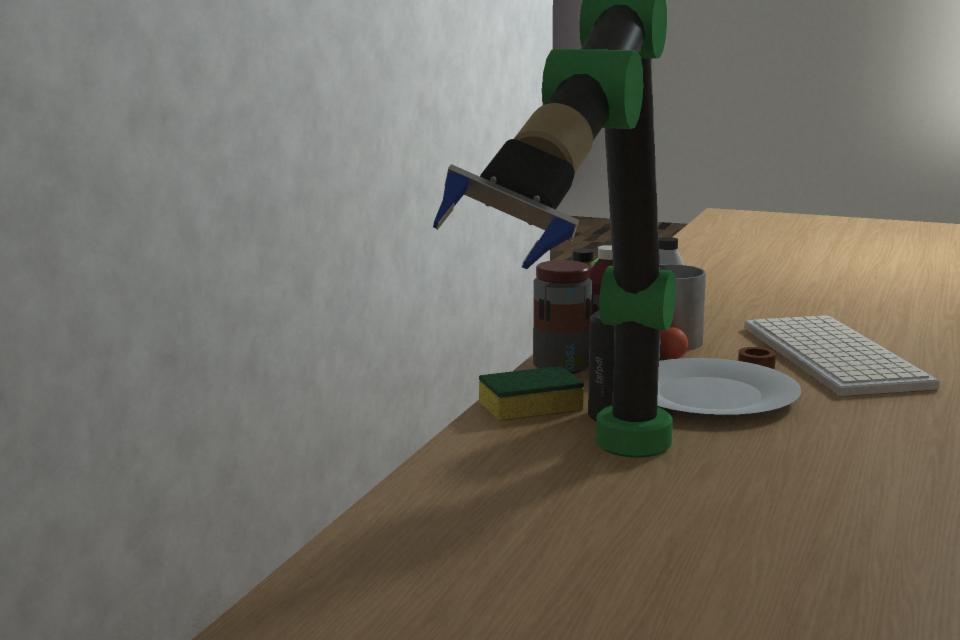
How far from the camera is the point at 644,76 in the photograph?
3.847 feet

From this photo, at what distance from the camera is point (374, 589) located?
1.052 m

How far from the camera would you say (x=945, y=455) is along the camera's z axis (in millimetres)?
1334

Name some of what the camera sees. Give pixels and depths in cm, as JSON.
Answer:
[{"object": "keyboard", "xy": [840, 356], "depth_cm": 161.7}]

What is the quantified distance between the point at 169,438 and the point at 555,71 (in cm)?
78.3

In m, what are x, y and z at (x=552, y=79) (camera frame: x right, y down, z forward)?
(0.057, -0.190, 0.994)

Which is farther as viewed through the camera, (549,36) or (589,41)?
(549,36)

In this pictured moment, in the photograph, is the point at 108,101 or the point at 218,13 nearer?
the point at 108,101

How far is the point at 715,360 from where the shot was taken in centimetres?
161.2

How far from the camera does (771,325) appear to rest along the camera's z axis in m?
1.757

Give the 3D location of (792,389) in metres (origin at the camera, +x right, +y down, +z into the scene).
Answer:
(0.373, 0.083, 1.502)

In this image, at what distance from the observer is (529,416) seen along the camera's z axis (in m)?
1.451

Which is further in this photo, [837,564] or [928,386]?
[928,386]

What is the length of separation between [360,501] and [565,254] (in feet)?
14.355

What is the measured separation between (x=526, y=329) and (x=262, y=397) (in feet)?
3.647

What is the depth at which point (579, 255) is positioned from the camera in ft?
5.675

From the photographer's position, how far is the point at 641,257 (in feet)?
4.167

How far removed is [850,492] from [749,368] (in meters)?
0.361
